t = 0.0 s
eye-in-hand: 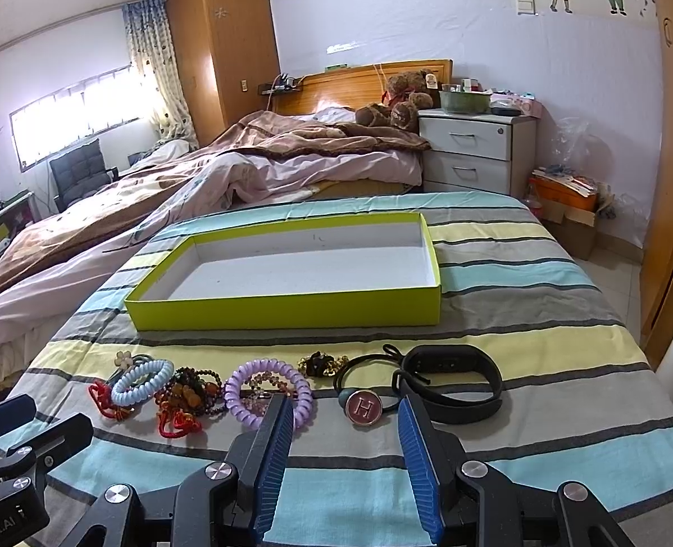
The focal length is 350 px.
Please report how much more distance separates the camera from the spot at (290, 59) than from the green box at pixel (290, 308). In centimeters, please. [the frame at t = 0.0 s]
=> 203.8
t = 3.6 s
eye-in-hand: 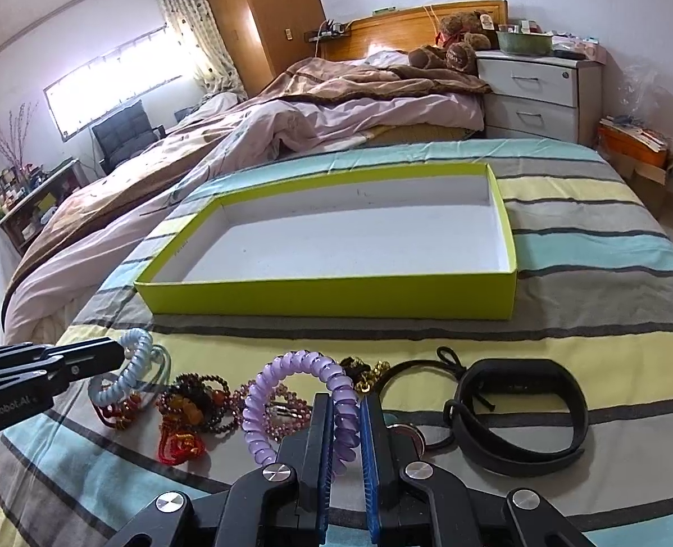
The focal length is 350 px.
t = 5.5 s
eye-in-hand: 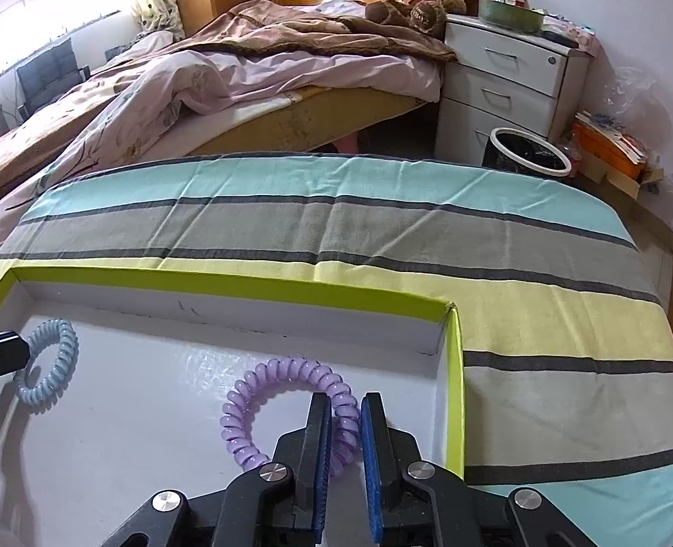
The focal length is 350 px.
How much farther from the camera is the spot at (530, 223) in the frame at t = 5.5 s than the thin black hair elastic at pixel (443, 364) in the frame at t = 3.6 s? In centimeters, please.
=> 3.4
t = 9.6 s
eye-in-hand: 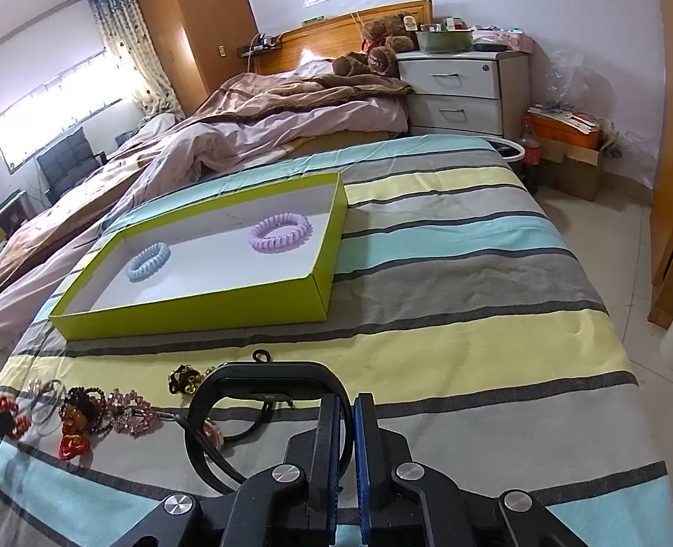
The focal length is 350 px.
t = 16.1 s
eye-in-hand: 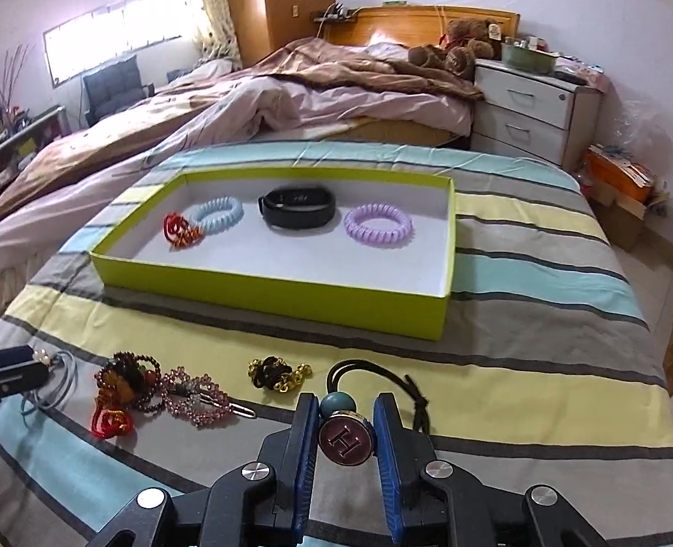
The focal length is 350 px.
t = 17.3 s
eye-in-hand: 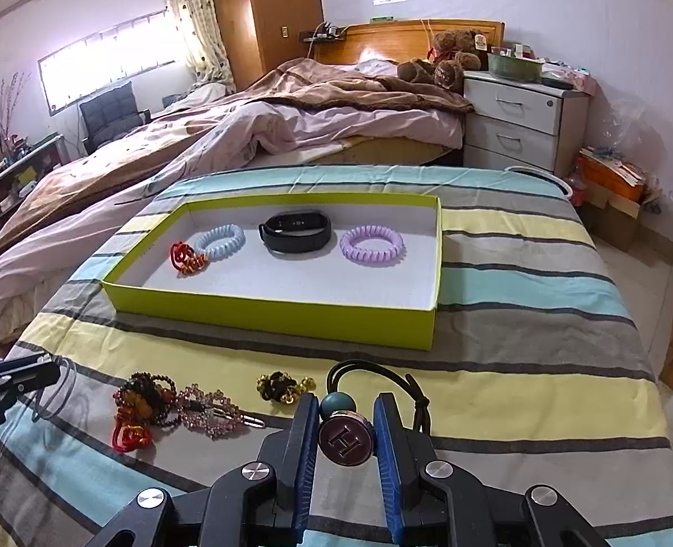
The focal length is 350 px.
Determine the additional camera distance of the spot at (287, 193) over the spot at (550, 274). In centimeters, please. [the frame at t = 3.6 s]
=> 14.5
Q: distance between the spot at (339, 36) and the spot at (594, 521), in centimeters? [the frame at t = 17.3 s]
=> 256.2
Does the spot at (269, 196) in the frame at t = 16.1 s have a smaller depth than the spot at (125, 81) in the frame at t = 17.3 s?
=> yes
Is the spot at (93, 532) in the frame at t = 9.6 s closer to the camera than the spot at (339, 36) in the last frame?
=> yes
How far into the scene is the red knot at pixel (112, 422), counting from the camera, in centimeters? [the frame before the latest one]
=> 14.7
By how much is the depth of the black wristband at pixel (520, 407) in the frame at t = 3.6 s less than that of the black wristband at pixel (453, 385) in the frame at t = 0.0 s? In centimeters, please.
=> 6.4
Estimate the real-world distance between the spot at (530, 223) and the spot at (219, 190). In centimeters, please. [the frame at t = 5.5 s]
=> 21.4
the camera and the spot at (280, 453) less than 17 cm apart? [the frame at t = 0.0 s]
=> yes
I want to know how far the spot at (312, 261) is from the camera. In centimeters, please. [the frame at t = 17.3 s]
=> 29.2
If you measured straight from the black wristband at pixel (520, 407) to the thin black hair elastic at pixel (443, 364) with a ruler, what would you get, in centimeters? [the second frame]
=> 4.6
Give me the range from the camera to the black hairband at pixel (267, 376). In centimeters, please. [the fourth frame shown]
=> 12.1
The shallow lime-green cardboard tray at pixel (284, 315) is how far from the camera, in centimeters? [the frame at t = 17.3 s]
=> 21.5
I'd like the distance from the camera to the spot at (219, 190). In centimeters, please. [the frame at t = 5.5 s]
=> 23.6
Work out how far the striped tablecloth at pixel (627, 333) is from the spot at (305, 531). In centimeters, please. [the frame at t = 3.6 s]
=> 19.3
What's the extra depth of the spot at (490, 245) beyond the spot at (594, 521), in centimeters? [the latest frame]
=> 18.7
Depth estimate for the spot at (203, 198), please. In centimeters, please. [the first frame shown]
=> 83.3
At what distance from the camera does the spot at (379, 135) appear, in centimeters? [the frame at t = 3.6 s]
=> 99.7
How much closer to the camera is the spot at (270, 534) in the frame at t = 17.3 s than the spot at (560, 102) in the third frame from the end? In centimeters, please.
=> 104.4
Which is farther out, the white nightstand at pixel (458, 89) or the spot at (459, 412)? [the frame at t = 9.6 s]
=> white nightstand at pixel (458, 89)
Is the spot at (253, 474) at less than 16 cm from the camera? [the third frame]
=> yes
